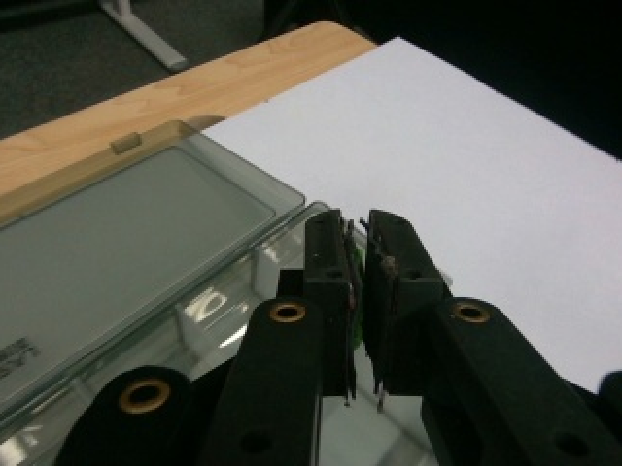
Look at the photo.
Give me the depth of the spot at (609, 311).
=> 27.3 centimetres
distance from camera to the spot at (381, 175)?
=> 32.1 centimetres
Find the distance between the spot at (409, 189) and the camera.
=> 31.7 centimetres
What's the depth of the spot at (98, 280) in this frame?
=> 22.8 centimetres
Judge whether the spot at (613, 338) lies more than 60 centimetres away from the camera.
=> no
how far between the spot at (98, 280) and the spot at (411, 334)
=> 20.0 centimetres
